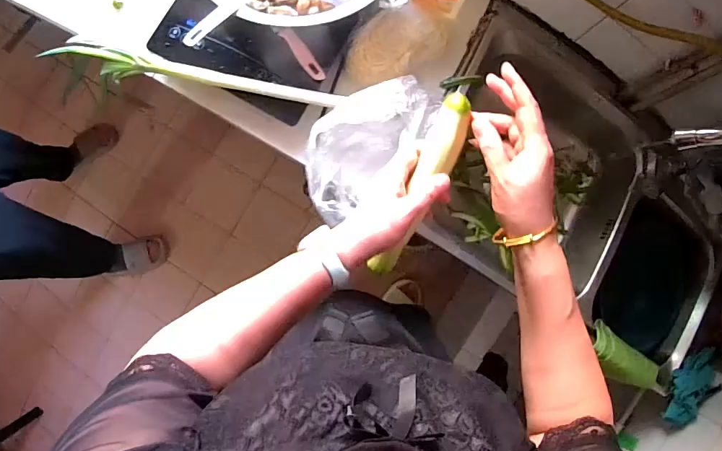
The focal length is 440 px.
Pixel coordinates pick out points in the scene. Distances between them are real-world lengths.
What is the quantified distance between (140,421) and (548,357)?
36.0 cm

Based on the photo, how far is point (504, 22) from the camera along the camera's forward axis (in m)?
0.706

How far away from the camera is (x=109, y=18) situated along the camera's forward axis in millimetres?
629

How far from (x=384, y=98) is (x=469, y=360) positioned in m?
0.891

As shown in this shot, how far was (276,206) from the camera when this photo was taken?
1.455m

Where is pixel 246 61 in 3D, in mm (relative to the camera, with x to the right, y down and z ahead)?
(-169, -253, 631)

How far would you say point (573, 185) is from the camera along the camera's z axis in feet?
2.995

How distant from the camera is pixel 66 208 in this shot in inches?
53.53

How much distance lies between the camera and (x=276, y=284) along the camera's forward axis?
420mm

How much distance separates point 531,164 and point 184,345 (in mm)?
355

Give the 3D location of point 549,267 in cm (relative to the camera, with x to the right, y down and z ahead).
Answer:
(17.5, 4.0, 38.1)

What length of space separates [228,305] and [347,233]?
13.8cm

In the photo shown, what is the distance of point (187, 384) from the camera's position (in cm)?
34.2

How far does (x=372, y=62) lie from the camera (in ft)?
2.125

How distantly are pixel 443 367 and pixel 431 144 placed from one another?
0.223 m

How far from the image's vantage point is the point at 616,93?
0.714m

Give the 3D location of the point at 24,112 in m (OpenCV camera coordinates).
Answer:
(-1.338, -0.448, 1.360)
